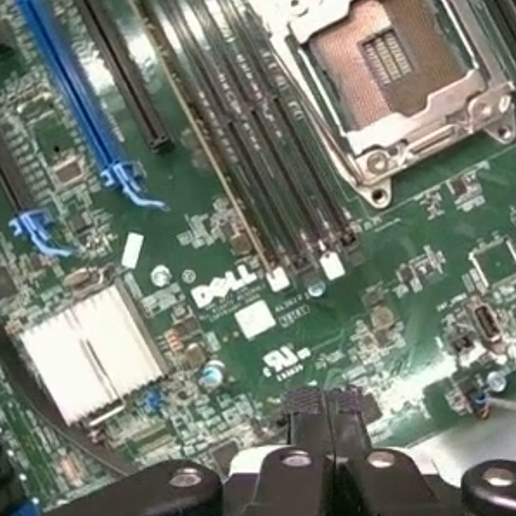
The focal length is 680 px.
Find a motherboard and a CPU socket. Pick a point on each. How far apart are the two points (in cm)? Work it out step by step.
Motherboard: pixel (243, 73), depth ≈ 27.4 cm
CPU socket: pixel (385, 51), depth ≈ 27.3 cm
Difference across the image ≈ 5.8 cm
Depth difference = 27.4 - 27.3 = 0.1 cm
Total distance = sqrt(difference across the image^2 + depth difference^2) = sqrt(5.8^2 + 0.1^2) = 5.8 cm
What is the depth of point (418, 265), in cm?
27.6
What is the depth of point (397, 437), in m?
0.276
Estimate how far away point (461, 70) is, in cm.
27.1
